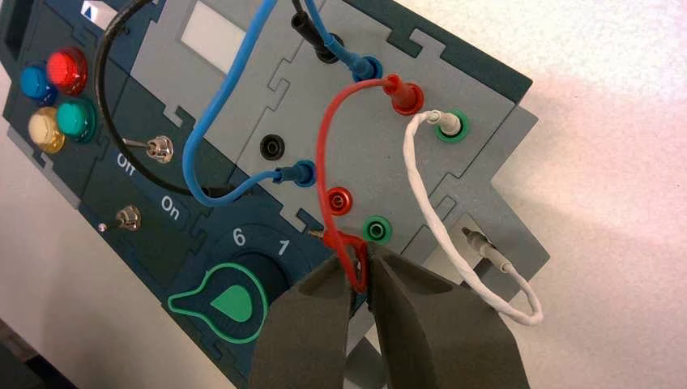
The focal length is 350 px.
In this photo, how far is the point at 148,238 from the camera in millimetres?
221

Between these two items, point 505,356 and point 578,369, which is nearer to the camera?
point 505,356

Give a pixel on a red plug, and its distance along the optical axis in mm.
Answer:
(402, 92), 131 mm

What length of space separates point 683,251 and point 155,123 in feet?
1.023

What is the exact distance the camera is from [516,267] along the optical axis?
0.141m

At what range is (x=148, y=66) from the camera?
0.687 ft

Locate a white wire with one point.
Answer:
[420, 194]

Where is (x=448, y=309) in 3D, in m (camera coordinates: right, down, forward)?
(0.025, 0.027, 0.079)

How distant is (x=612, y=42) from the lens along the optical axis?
0.192m

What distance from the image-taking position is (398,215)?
158 mm

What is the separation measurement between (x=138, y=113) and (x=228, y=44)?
78mm

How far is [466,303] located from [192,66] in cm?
19.0

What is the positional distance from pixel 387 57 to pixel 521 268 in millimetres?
107

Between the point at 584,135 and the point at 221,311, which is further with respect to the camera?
the point at 584,135

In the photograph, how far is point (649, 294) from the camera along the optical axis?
19.5 centimetres

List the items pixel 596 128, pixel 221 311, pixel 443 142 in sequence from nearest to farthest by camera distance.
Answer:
pixel 443 142, pixel 221 311, pixel 596 128

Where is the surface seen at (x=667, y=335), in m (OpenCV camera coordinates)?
(0.184, 0.081, 0.193)

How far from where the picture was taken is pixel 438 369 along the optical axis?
69 mm

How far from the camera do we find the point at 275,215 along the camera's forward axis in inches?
7.24

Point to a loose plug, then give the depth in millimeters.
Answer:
(487,246), 145 millimeters

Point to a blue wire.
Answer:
(205, 119)

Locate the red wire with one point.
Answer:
[323,138]

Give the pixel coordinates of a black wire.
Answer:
(105, 105)
